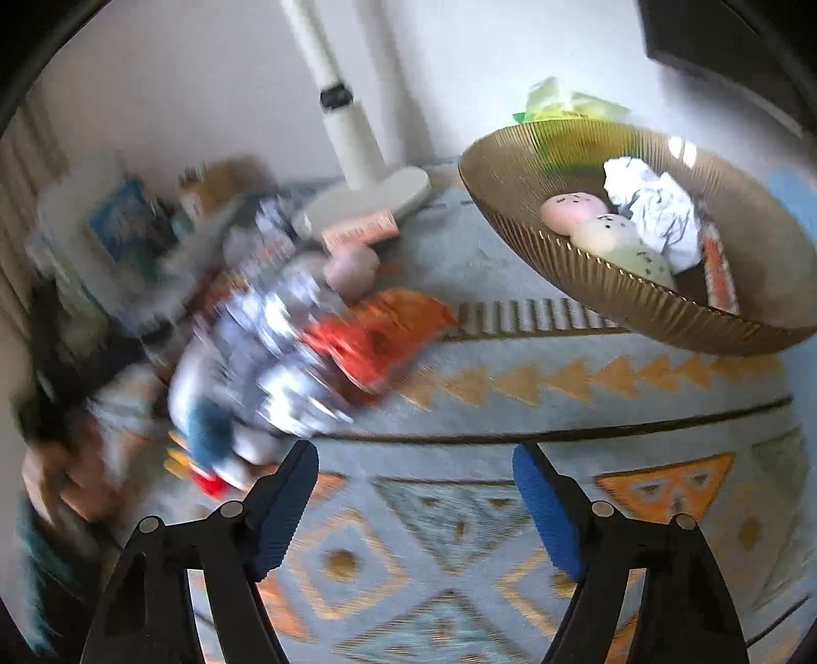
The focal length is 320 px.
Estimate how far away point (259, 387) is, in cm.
14.2
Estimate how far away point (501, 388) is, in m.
0.146
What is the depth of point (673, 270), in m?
0.138
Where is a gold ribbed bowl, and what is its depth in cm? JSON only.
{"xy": [638, 302], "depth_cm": 8.5}
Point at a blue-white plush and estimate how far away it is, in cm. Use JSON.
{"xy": [209, 424], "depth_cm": 13.2}
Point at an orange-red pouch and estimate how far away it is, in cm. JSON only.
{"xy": [378, 332], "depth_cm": 13.9}
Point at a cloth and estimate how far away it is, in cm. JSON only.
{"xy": [459, 562], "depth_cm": 10.5}
